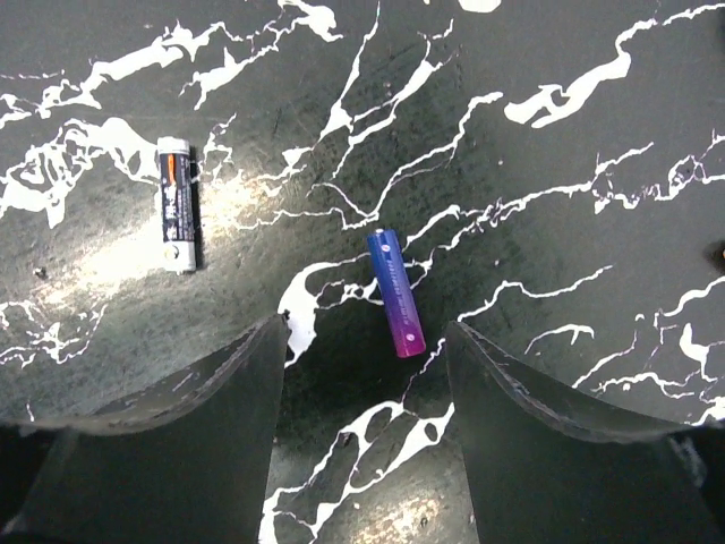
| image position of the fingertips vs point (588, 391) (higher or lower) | Higher |
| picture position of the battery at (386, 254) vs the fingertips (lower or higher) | Higher |
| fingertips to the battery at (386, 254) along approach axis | 2.2 centimeters |
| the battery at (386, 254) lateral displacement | Right 0.9 centimeters |
